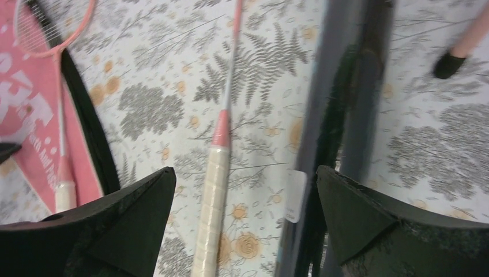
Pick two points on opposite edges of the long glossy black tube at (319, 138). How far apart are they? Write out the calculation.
Physical size: about 3.4 cm
Edge pixels: (302, 135), (340, 142)
Size in the image = sqrt((340 - 302)^2 + (142 - 135)^2) = 39 px
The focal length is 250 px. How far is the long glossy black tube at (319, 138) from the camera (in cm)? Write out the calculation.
Distance from the camera = focal length * physical size / size in the image = 250 * 3.4 / 39 = 21.8 cm
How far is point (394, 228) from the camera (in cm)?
7.1
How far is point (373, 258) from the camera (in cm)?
8.3
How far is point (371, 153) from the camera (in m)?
0.246
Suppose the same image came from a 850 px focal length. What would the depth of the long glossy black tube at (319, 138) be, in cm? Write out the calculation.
Distance from the camera = focal length * physical size / size in the image = 850 * 3.4 / 39 = 74.1 cm
